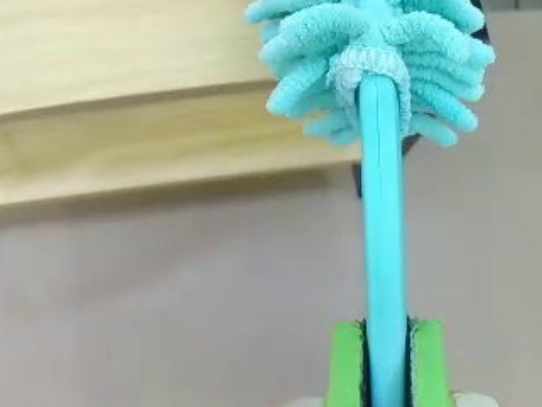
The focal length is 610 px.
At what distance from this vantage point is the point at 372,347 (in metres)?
0.130

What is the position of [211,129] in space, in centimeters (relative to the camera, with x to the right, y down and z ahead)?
(-4.5, -5.6, 46.2)

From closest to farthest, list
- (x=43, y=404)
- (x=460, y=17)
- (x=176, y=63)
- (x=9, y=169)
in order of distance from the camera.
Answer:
1. (x=460, y=17)
2. (x=176, y=63)
3. (x=9, y=169)
4. (x=43, y=404)

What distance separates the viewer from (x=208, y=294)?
59.8cm

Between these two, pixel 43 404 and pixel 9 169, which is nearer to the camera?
pixel 9 169

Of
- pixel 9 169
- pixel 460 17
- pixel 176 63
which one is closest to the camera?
pixel 460 17

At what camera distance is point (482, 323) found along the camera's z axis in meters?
0.595

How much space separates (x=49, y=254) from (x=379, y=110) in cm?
53.7

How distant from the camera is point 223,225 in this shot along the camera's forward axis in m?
0.611

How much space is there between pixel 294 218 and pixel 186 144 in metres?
0.186

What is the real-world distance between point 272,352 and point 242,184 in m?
0.169

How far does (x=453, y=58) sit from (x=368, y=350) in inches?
2.77

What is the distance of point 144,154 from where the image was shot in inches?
18.05

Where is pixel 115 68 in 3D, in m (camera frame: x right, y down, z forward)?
(-0.074, -0.062, 0.279)

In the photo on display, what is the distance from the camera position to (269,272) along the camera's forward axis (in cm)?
60.2

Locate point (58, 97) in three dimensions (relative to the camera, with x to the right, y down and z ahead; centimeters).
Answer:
(-10.1, -4.9, 27.6)

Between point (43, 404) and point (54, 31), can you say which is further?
point (43, 404)

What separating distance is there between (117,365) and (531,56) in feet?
1.864

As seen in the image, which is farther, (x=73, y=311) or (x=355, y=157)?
(x=73, y=311)

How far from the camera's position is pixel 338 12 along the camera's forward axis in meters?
0.133

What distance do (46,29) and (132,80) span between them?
55 mm

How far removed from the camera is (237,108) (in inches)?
18.35

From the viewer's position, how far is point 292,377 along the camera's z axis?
1.913 ft
